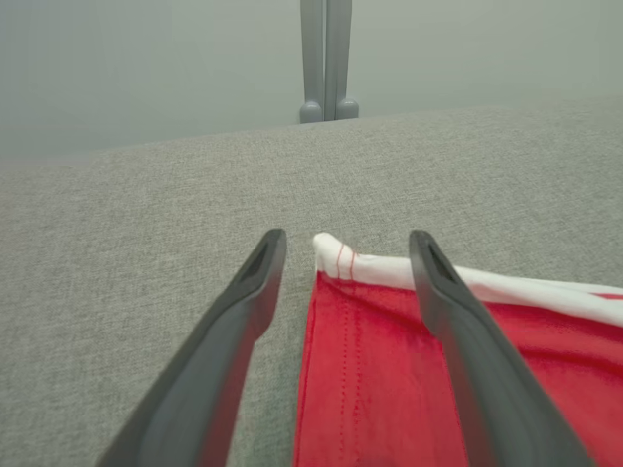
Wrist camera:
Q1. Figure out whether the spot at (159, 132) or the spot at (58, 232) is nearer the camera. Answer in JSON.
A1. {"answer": "spot at (58, 232)"}

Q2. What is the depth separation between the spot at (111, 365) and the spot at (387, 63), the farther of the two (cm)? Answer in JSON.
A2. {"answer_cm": 38}

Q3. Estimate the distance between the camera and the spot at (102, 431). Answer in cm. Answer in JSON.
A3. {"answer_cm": 11}

